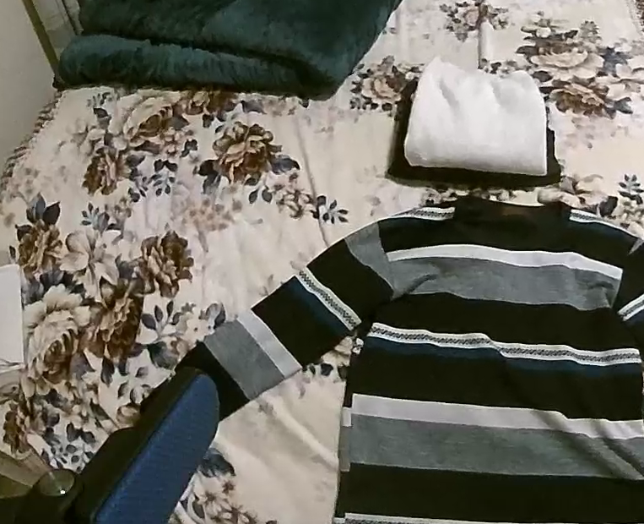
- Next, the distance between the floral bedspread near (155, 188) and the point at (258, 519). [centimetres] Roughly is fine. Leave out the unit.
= 64
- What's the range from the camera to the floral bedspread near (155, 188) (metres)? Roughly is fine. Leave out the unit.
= 0.99
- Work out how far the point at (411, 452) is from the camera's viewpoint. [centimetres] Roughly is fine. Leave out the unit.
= 67
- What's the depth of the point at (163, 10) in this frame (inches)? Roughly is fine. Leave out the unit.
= 44
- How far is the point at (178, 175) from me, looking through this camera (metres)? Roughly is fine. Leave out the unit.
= 1.00
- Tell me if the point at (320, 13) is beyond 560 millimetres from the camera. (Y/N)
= Y
